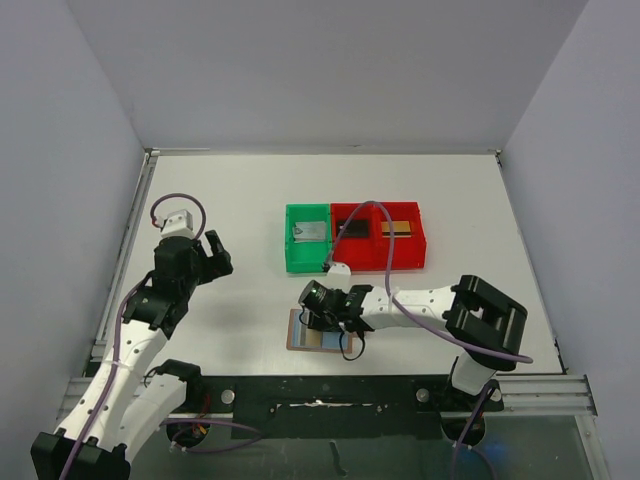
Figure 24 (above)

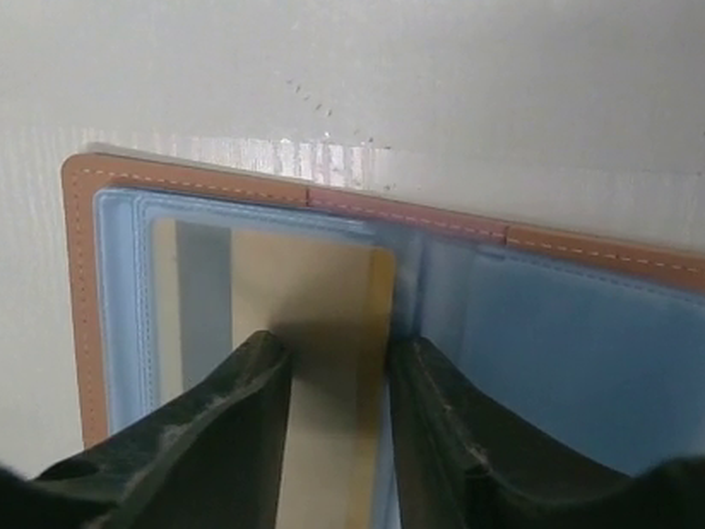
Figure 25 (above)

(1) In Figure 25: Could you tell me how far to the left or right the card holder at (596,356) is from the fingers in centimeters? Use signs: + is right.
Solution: 5.3
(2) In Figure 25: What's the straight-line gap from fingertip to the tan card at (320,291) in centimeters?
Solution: 1.4
